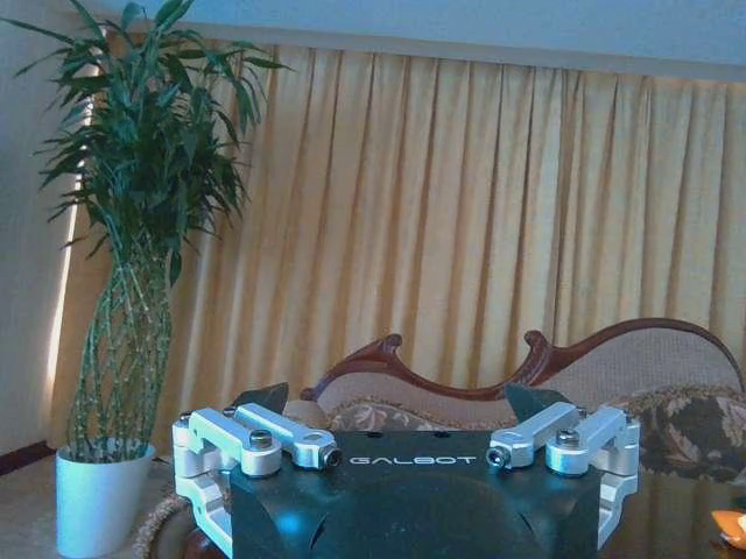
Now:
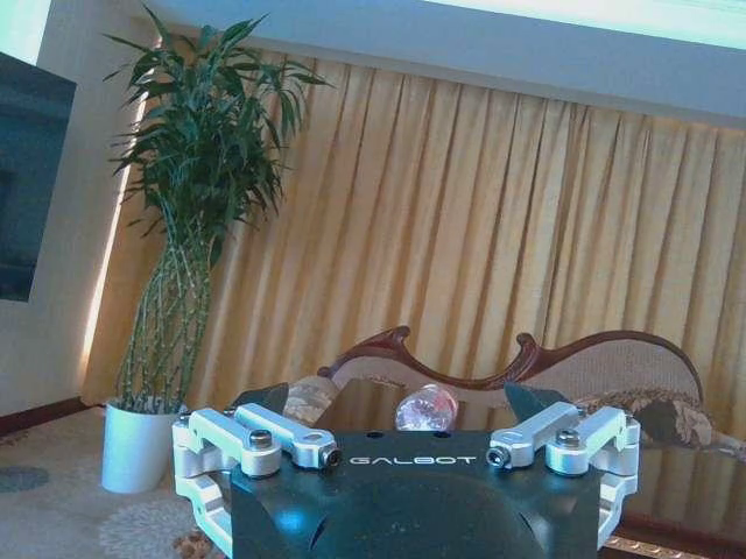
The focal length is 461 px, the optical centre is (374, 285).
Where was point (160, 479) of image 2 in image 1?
[127, 535]
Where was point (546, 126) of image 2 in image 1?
[536, 97]
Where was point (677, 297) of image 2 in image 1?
[698, 275]
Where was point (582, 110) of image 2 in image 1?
[574, 76]
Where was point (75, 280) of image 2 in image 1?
[24, 312]
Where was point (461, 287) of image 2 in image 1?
[457, 283]
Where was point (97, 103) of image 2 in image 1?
[30, 111]
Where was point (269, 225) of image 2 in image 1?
[239, 233]
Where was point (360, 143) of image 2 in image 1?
[332, 134]
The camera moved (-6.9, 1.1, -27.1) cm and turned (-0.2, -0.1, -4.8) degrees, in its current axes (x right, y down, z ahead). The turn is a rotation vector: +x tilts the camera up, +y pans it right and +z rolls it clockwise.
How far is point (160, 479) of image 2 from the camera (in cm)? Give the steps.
In image 1: (127, 535)
Lens distortion: small
Corrected for the turn = (127, 535) rotated by (0.2, 0.1, 4.8) degrees = (109, 511)
Parallax in x = 109 - 160 = -51 px
Pixels from centre = 109 - 374 = -265 px
Depth = (focal length * move right - pixels from centre * move ahead) / parallax = (461 * (-6.9) - (-265) * (-27.1)) / (-51) = (-3180.9 - 7181.5) / (-51) = -10362.4 / (-51) = 203.2 cm
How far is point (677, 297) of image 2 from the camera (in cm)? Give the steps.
In image 1: (698, 275)
Lens distortion: small
Corrected for the turn = (698, 275) rotated by (0.2, 0.1, 4.8) degrees = (699, 301)
Parallax in x = 699 - 677 = 22 px
Pixels from centre = 699 - 374 = 325 px
Depth = (focal length * move right - pixels from centre * move ahead) / parallax = (461 * (-6.9) - 325 * (-27.1)) / 22 = (-3180.9 - (-8807.5)) / 22 = 5626.6 / 22 = 255.8 cm
